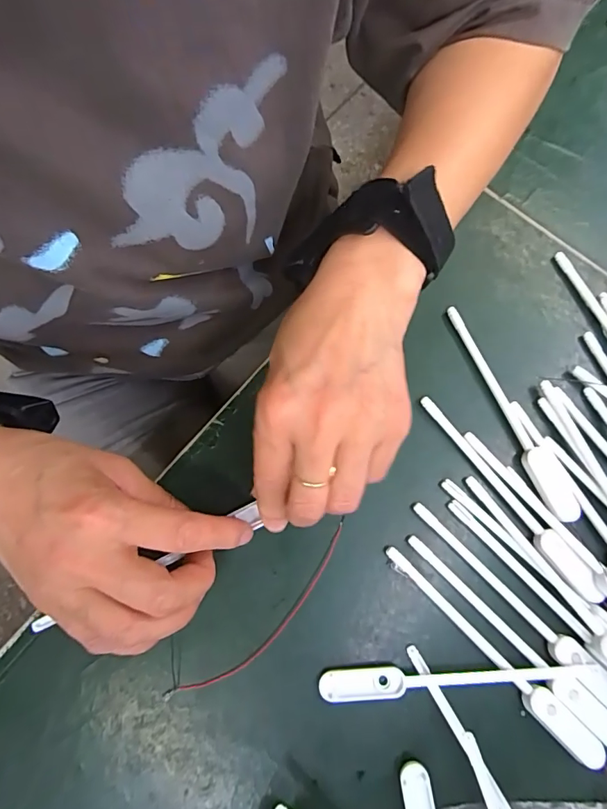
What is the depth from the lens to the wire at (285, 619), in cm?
25.7
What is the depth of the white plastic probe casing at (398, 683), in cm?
24.5
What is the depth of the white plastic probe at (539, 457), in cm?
28.0
